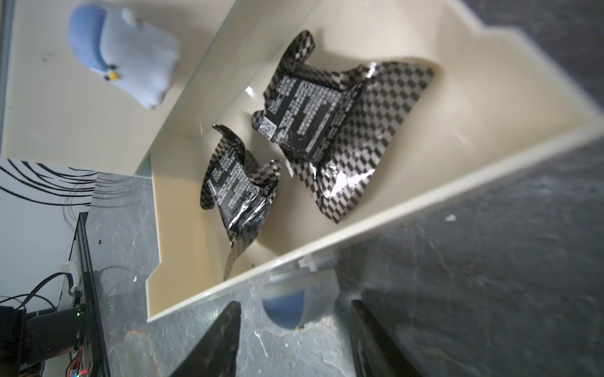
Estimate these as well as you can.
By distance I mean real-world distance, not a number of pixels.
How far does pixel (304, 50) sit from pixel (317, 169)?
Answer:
0.060 m
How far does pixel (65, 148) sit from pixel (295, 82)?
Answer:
0.122 m
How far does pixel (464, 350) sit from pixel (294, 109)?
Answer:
0.113 m
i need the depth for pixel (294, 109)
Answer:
0.108 m
